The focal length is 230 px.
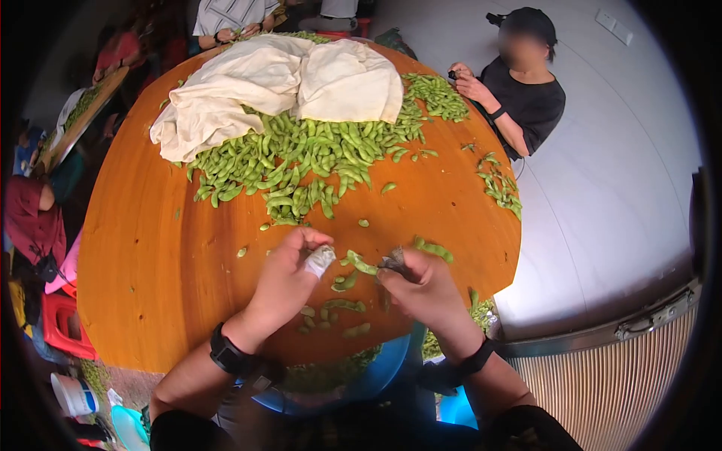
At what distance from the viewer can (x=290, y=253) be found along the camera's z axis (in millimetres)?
242

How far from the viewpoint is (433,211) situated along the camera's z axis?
0.407 metres

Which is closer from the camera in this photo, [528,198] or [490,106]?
[490,106]

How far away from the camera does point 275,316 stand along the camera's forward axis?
217 mm

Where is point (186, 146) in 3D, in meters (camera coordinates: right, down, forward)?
(-0.306, -0.141, 0.314)

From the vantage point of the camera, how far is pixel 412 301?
0.738 ft

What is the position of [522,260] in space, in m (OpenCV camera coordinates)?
(0.854, 0.182, 0.963)

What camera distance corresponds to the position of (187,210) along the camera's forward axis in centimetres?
32.3

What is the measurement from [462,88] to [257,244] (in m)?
0.765

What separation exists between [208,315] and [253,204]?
190 millimetres

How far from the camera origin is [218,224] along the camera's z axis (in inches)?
12.86

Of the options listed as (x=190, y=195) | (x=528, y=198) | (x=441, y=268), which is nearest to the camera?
(x=441, y=268)

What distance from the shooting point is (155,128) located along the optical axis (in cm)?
36.5

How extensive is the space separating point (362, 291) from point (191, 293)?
25.8 centimetres

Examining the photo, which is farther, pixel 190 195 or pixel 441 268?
pixel 190 195

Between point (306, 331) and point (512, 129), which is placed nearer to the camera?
point (306, 331)

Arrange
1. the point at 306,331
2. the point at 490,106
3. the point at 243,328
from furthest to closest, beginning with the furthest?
the point at 490,106 → the point at 306,331 → the point at 243,328

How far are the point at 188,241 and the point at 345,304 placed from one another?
270mm

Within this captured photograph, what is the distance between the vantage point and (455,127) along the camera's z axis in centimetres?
54.6

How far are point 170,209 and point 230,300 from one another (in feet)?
0.681

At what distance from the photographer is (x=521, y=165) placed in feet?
2.883

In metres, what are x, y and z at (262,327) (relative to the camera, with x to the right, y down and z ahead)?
(-0.099, 0.107, 0.210)

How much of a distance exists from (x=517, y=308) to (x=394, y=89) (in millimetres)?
1223
